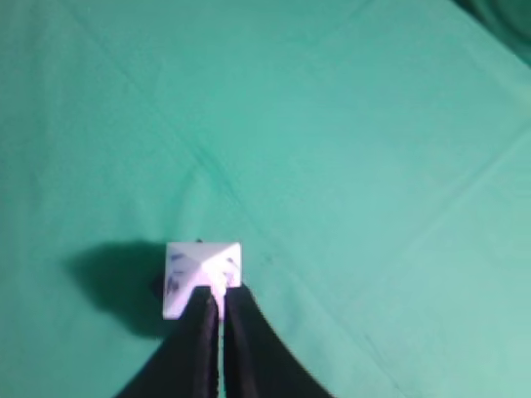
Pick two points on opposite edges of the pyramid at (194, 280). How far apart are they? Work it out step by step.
Physical span ~ 6.1 cm
Endpoints: (164, 280), (241, 280)
Apparent span = 241 - 164 = 77 px
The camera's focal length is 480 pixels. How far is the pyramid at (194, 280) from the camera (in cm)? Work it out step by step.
Distance from the camera = focal length * physical span / apparent span = 480 * 6.1 / 77 = 38.0 cm
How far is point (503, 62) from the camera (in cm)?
55.0
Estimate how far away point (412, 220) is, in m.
0.477
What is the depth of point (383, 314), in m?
0.443
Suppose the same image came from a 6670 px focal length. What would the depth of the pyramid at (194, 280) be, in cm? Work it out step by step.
Distance from the camera = focal length * physical span / apparent span = 6670 * 6.1 / 77 = 528.4 cm
